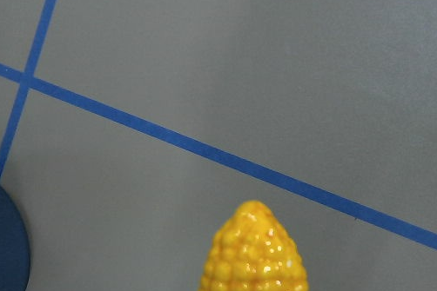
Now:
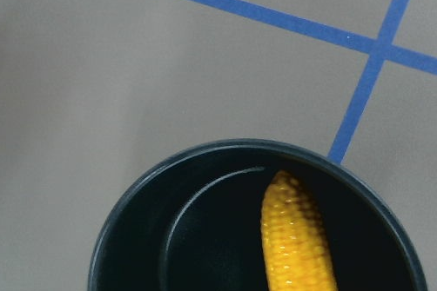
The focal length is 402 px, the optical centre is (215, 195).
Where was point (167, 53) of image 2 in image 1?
out of view
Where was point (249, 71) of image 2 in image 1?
out of view
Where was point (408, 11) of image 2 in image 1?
[41, 52]
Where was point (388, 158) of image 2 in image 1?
[31, 162]
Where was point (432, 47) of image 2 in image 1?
[56, 79]
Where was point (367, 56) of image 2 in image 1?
[17, 85]
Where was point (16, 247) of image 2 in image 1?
out of view
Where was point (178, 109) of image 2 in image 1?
out of view
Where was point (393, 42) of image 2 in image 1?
[33, 75]
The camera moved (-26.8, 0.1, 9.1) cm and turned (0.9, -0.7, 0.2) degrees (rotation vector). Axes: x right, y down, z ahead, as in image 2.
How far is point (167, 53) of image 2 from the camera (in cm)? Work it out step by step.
Match in image 1: out of view, so can't triangulate
Depth ≈ 29.5 cm
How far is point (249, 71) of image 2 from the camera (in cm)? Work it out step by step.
Match in image 1: out of view, so can't triangulate
Depth ≈ 28.1 cm
